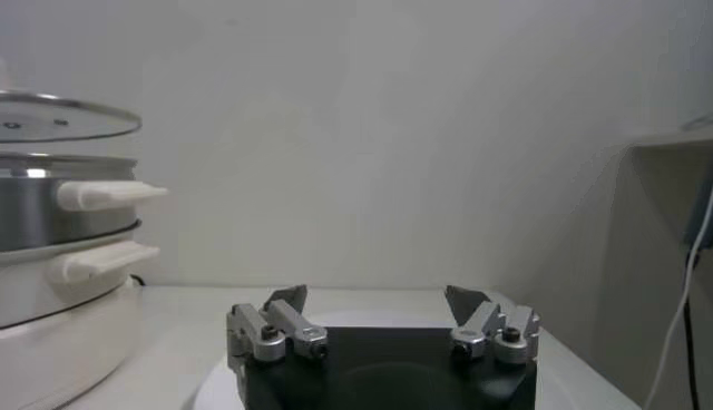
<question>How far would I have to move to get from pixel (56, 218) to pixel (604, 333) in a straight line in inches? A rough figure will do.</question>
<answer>33 inches</answer>
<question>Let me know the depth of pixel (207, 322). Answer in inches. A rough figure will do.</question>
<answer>20 inches</answer>
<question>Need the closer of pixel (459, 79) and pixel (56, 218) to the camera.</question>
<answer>pixel (56, 218)</answer>
